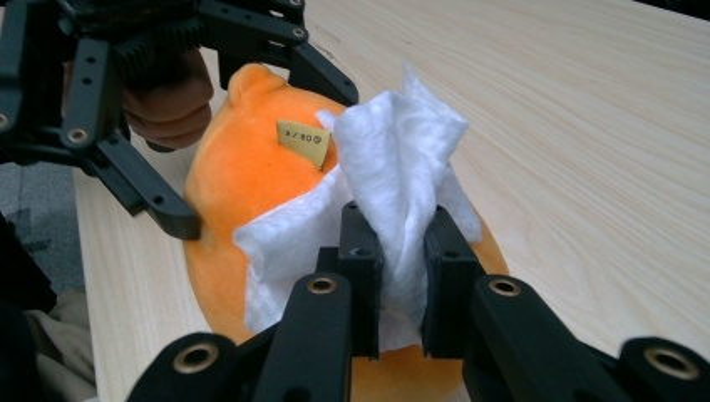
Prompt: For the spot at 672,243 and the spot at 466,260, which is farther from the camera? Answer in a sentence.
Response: Of the spot at 672,243 and the spot at 466,260, the more distant from the viewpoint is the spot at 672,243.

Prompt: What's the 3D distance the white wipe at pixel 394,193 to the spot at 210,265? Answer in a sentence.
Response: Between the white wipe at pixel 394,193 and the spot at 210,265, the distance is 3.0 inches.

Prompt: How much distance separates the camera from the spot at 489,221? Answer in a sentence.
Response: The depth of the spot at 489,221 is 9.0 inches.

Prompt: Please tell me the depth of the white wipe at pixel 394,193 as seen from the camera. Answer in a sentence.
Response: As far as I can tell, the white wipe at pixel 394,193 is 3.4 inches from the camera.

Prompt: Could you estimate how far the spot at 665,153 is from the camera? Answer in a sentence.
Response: In this image, the depth of the spot at 665,153 is roughly 10.0 inches.

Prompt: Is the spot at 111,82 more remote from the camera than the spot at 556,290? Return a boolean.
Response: False

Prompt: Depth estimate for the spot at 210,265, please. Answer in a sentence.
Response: The camera is separated from the spot at 210,265 by 4.9 inches.

